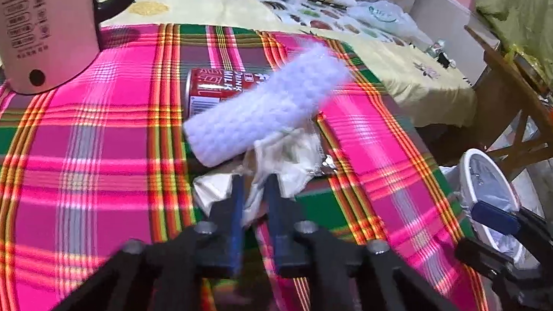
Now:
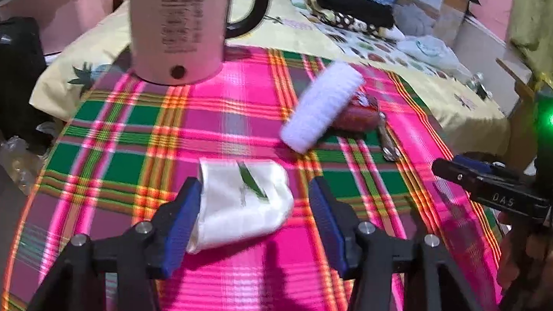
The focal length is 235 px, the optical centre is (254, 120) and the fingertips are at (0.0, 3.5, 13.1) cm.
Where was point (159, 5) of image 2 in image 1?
[1, 4]
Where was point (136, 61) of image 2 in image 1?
[4, 71]
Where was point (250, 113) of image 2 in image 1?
[107, 122]
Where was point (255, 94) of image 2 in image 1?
[123, 92]
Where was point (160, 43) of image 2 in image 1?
[11, 48]
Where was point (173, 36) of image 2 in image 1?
[20, 37]
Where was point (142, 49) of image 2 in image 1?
[3, 57]
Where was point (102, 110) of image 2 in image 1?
out of view
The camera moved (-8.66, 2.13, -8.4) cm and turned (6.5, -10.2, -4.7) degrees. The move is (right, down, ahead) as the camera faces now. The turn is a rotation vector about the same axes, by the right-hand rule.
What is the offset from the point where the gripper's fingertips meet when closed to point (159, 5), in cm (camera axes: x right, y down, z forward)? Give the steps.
In image 1: (1, 4)
Lens distortion: too large to triangulate
Depth ≈ 21.9 cm
Right of the camera ≈ -10.3 cm
Down from the camera ≈ -12.4 cm
From the fingertips = (right, down, depth) - fingertips = (-10.3, -12.4, 21.9) - (0.0, 3.5, 13.1) = (-10.3, -15.9, 8.8) cm
Between the fingers? no
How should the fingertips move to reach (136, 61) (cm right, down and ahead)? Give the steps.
In image 1: (4, 71)
Lens distortion: too large to triangulate
Depth ≈ 27.7 cm
Right of the camera ≈ -15.6 cm
Down from the camera ≈ -7.8 cm
From the fingertips = (right, down, depth) - fingertips = (-15.6, -7.8, 27.7) - (0.0, 3.5, 13.1) = (-15.6, -11.3, 14.6) cm
Between the fingers? no
